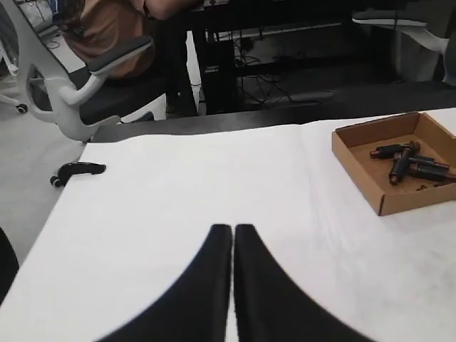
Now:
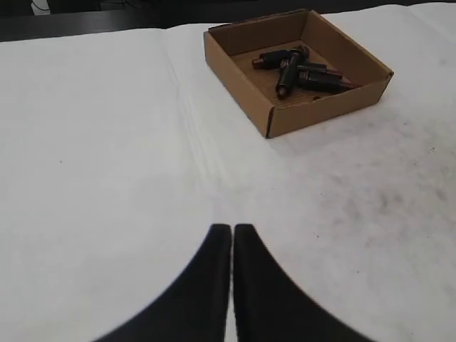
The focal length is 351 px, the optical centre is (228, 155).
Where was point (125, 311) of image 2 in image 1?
hidden
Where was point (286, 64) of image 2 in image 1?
[399, 156]
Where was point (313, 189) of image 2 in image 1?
[415, 260]
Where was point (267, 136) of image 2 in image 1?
[379, 214]
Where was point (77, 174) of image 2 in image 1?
hidden
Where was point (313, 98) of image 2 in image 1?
[420, 187]
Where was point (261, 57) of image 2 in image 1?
[377, 149]
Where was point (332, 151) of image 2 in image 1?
[434, 231]
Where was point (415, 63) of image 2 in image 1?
out of view
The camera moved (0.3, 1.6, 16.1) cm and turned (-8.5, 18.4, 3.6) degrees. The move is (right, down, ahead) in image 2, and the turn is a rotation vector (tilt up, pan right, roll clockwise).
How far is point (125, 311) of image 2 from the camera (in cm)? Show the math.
In image 1: hidden, so can't triangulate
Depth ≈ 23.1 cm
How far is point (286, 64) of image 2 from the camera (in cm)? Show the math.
In image 1: (399, 156)
Lens distortion: small
With the camera's turn undone = (399, 156) rotated by (8.5, -18.4, -3.6) degrees = (274, 99)
Disparity in y = 99 - 64 = 35 px
Pixels from centre = 99 - 155 = -56 px
Depth = (focal length · move down - pixels from centre · move ahead) / disparity = (351 · 1.6 - (-56) · 16.1) / 35 = (561.6 - (-901.6)) / 35 = 1463.2 / 35 = 41.8 cm
